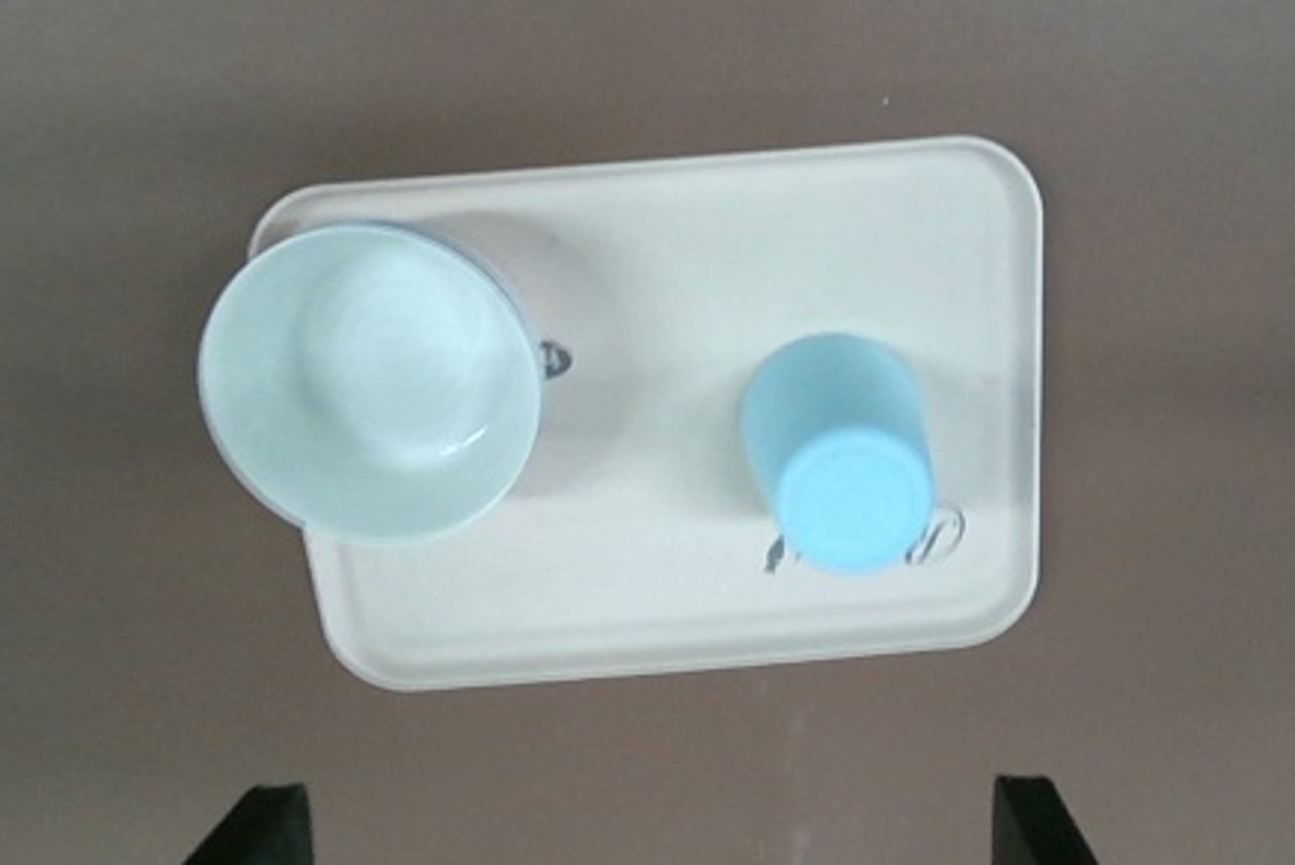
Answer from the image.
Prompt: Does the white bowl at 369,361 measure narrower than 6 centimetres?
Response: No.

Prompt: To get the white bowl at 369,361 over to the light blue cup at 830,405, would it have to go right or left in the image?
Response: Right.

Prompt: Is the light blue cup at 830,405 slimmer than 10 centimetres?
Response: Yes.

